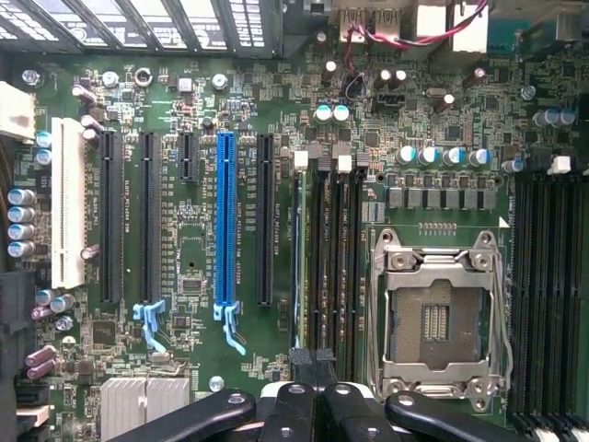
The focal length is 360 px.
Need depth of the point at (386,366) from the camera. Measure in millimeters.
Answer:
Roughly 199 mm from the viewpoint.
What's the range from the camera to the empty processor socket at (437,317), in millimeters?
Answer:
That's 203 mm.
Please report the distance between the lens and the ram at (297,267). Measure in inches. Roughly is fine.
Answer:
Depth: 8 in.
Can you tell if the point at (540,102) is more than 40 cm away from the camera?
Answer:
No
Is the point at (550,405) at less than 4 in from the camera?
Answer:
No
